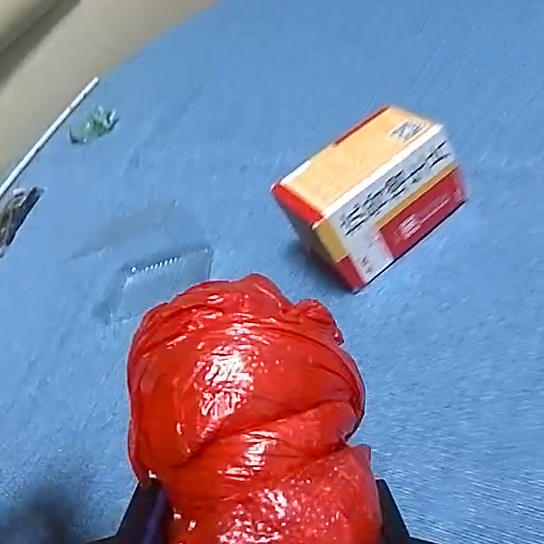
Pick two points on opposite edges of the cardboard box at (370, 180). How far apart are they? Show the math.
Real size ≈ 6.5 cm
Edge pixels: (339, 138), (416, 242)
Size in the image = √((416 − 339)² + (242 − 138)²) = 129 px
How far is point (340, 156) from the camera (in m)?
0.27
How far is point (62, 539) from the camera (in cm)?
28.1
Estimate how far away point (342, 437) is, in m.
0.11
